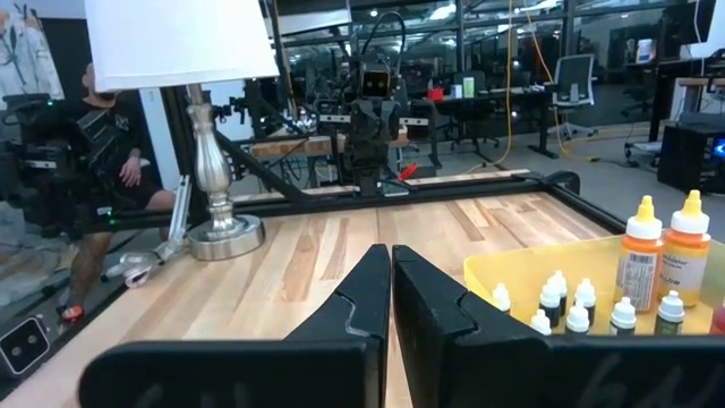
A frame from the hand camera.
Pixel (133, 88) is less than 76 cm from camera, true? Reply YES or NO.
YES.
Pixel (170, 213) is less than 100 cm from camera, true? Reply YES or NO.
YES.
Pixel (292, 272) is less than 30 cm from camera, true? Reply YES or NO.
NO.
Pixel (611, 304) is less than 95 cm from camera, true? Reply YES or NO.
YES.
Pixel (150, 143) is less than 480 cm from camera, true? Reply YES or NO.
YES.
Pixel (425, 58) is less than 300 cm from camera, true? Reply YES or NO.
NO.
